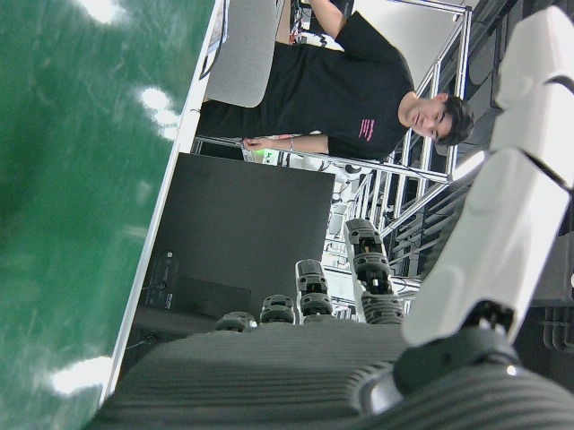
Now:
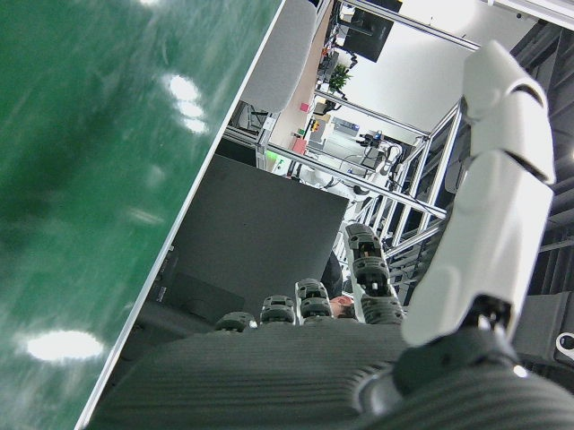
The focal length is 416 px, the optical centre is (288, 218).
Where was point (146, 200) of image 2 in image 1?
[116, 198]
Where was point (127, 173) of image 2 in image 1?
[87, 172]
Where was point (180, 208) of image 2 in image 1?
[158, 205]
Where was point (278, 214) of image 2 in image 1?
[268, 202]
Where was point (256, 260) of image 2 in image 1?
[255, 251]
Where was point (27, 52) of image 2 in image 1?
out of view
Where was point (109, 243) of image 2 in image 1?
[85, 244]
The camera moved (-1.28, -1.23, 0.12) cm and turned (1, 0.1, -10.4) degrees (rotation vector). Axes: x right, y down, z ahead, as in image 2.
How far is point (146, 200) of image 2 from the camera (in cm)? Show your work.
Match in image 1: (116, 198)
Lens distortion: small
With the camera's turn undone = (116, 198) rotated by (-1, -0.1, 10.4) degrees = (121, 174)
Shift in y = 174 - 200 = -26 px
Pixels from centre = 174 - 218 = -44 px
Depth = (focal length * move down - pixels from centre * move ahead) / shift = (416 * (-1.23) - (-44) * 0.12) / (-26) = (-511.68 - (-5.28)) / (-26) = -506.4 / (-26) = 19.5 cm
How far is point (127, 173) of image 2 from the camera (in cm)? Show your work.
Match in image 1: (87, 172)
Lens distortion: small
With the camera's turn undone = (87, 172) rotated by (-1, -0.1, 10.4) degrees = (98, 144)
Shift in x = 98 - 127 = -29 px
Pixels from centre = 98 - 288 = -190 px
Depth = (focal length * move right - pixels from centre * move ahead) / shift = (416 * (-1.28) - (-190) * 0.12) / (-29) = (-532.48 - (-22.8)) / (-29) = -509.68 / (-29) = 17.6 cm
